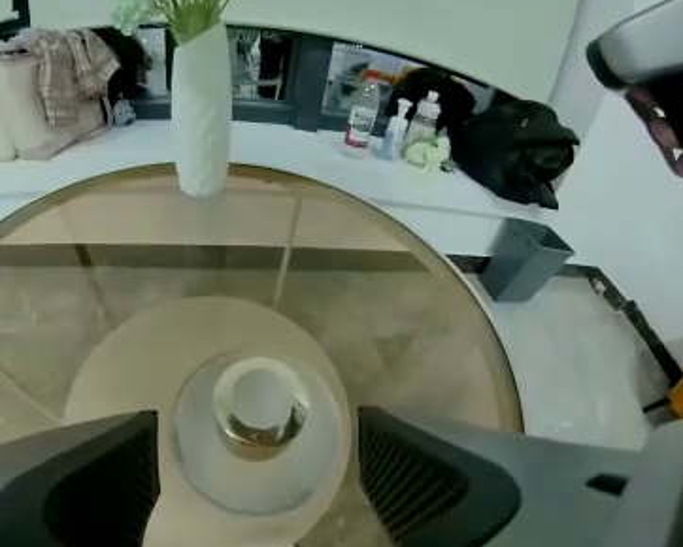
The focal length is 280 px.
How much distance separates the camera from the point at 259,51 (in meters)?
0.740

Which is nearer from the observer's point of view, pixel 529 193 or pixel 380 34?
pixel 380 34

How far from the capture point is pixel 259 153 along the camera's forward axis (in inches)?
27.21

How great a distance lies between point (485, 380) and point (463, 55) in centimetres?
95.8

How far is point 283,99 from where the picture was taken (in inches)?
34.26

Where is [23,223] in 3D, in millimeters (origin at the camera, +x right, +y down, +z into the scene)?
(-411, -71, 226)

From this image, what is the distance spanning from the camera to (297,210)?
473mm

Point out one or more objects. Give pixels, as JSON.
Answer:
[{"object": "small container", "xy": [263, 432]}]

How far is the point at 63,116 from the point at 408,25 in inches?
37.01

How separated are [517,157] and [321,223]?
2.350 feet

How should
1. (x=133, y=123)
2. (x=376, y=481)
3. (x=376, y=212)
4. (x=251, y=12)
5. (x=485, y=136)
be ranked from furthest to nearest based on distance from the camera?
(x=485, y=136) → (x=133, y=123) → (x=251, y=12) → (x=376, y=212) → (x=376, y=481)

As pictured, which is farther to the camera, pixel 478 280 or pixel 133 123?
pixel 478 280

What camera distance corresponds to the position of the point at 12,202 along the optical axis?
0.453 m

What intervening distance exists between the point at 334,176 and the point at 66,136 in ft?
2.327

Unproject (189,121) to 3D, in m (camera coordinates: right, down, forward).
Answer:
(-0.161, -0.173, 0.263)

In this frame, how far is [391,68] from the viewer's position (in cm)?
91.7

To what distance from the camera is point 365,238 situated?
445 millimetres

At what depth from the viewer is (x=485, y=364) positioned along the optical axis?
295 millimetres
